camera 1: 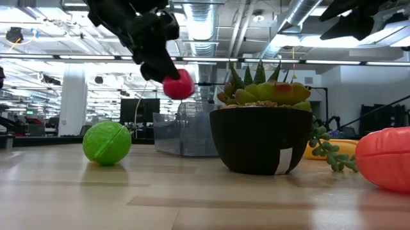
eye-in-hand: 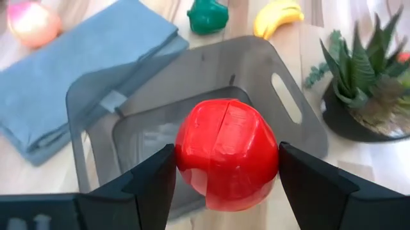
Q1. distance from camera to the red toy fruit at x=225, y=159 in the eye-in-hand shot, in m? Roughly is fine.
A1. 0.08

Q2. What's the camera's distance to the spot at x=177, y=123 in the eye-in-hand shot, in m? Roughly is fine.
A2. 0.25

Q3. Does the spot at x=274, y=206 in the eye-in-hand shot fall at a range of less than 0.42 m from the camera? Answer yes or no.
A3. yes

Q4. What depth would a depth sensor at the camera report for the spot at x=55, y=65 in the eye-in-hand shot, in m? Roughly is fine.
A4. 0.25

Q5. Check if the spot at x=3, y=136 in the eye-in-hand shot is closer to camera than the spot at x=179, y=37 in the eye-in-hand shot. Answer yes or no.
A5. yes

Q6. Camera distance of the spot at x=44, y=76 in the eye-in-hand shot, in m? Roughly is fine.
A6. 0.24

